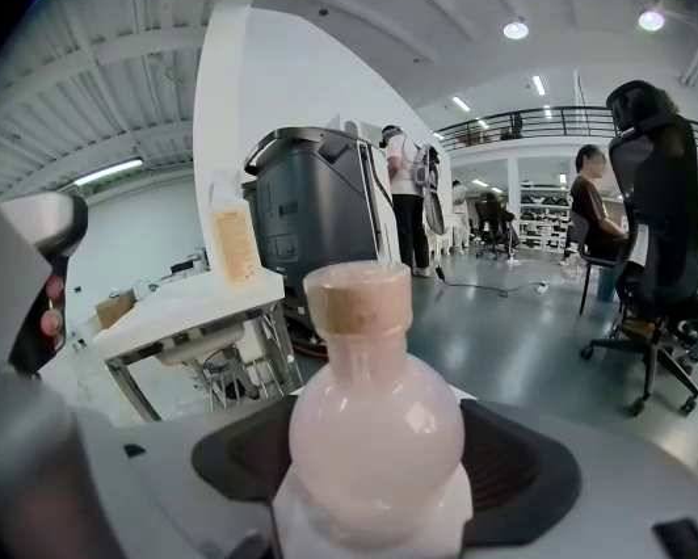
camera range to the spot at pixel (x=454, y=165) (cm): 509.6
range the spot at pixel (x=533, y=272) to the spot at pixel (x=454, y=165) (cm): 453.6
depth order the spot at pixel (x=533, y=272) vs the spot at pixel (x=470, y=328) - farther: spot at pixel (x=533, y=272)
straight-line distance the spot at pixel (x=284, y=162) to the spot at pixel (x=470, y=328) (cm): 128.9
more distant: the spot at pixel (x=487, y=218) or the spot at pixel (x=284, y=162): spot at pixel (x=487, y=218)
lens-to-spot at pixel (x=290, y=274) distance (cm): 92.0
